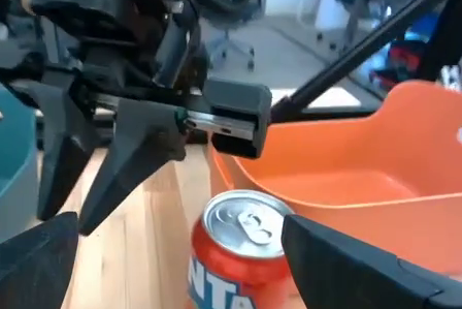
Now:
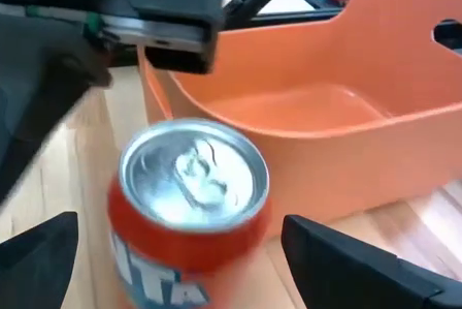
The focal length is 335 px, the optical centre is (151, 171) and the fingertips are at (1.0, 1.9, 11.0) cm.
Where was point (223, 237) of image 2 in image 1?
[268, 264]
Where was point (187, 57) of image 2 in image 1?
[242, 142]
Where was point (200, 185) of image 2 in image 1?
[254, 231]
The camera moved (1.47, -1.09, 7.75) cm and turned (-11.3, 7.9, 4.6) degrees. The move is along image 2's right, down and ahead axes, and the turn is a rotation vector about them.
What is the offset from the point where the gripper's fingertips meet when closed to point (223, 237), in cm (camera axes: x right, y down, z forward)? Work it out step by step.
Same point in image 1: (268, 264)
Lens distortion: small
With the camera's turn undone = (268, 264) rotated by (11.3, -7.9, -4.6) degrees = (219, 186)
Shift in y = 186 − 237 = -51 px
Pixels from centre = 186 − 171 = 15 px
Depth = (focal length × move down − pixels from centre × move ahead) / shift = (335 × (-1.09) − 15 × 7.75) / (-51) = (-365.15 − 116.25) / (-51) = -481.4 / (-51) = 9.4 cm
Right of the camera = (x − centre x) × depth / focal length = (223 − 151) × 9.4 / 335 = 2.0 cm
Down from the camera = (y − centre y) × depth / focal length = (237 − 171) × 9.4 / 335 = 1.9 cm
From the fingertips = (right, down, depth) − fingertips = (2.0, 1.9, 9.4) − (1.0, 1.9, 11.0) = (1.0, 0.0, -1.6) cm
Between the fingers? yes
